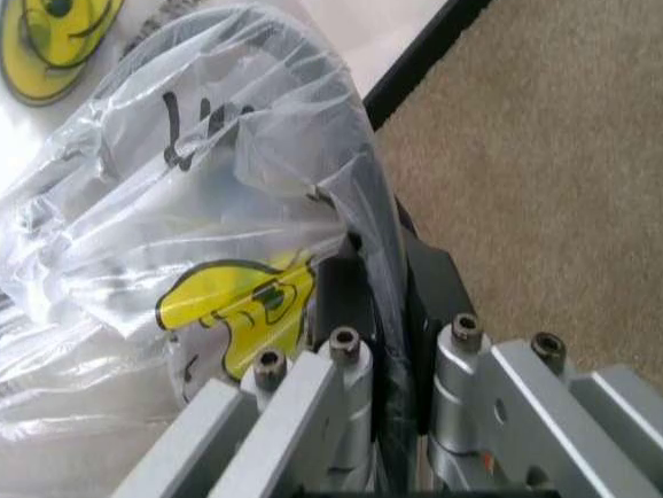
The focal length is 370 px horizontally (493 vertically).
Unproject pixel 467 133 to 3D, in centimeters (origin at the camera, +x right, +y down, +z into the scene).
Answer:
(17.2, -10.9, 46.5)

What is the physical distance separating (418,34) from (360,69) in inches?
3.19

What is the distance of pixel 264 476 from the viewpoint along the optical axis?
0.06m

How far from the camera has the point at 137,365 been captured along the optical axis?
151 mm

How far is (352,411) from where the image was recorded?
0.279 feet

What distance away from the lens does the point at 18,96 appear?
293mm

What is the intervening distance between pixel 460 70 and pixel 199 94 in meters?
0.44

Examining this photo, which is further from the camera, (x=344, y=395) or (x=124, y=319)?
(x=124, y=319)

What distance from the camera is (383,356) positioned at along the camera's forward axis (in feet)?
0.33

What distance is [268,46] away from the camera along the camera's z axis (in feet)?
0.38

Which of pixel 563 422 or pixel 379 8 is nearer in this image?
pixel 563 422

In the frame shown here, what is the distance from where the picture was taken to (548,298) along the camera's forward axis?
1.238 feet

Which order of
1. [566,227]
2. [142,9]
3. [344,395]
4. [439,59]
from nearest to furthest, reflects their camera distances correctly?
[344,395] < [142,9] < [566,227] < [439,59]

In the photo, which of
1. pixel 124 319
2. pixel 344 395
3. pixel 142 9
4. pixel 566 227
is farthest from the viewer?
pixel 566 227

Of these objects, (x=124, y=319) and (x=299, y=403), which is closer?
(x=299, y=403)

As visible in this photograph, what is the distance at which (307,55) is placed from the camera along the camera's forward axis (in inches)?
4.42

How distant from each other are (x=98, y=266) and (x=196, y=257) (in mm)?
44

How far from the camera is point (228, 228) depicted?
13.1 centimetres

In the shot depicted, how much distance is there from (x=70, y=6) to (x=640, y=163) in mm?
511

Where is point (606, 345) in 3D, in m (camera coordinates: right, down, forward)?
(0.256, 0.068, 0.340)

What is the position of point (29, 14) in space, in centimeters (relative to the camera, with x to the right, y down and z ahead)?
(-23.0, -13.4, 27.9)

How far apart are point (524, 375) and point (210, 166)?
4.07 inches

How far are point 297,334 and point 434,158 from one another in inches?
15.42
